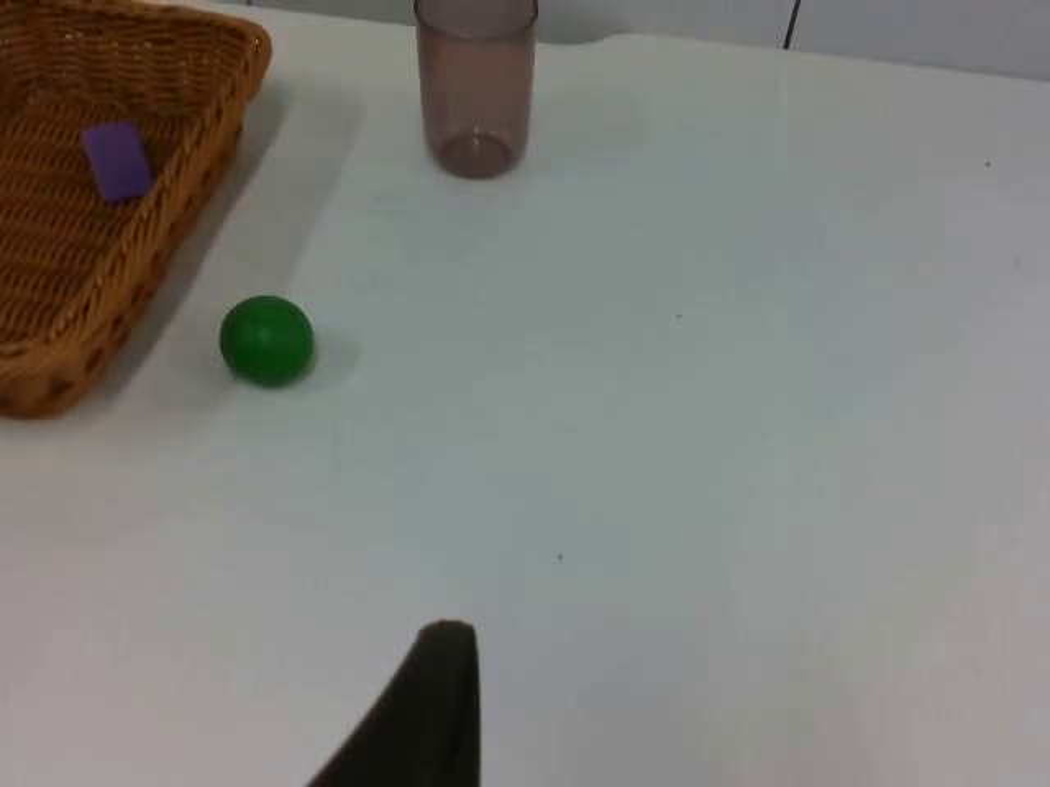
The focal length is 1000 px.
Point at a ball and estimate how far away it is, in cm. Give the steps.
Pixel: (268, 335)
Edges: (220, 341), (314, 341)
Apparent span = 314 − 220 = 94 px
Physical span ≈ 4.4 cm
Distance from the camera = focal length × physical span / apparent span = 1000 × 4.4 / 94 = 46.8 cm
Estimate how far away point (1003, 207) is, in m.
0.623
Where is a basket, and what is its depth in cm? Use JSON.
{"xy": [176, 72], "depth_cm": 62.0}
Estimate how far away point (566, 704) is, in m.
0.400
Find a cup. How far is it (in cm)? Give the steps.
Pixel: (476, 45)
Edges: (420, 89), (530, 89)
Apparent span = 530 − 420 = 110 px
Physical span ≈ 6.3 cm
Distance from the camera = focal length × physical span / apparent span = 1000 × 6.3 / 110 = 57.3 cm
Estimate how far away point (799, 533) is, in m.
0.458
